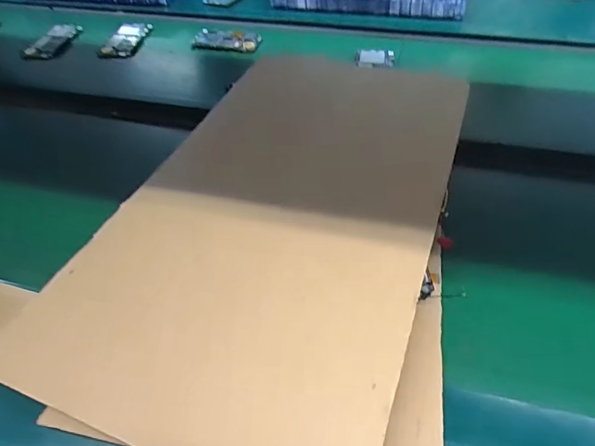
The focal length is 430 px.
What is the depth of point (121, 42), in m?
0.761
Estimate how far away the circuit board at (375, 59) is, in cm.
71.3
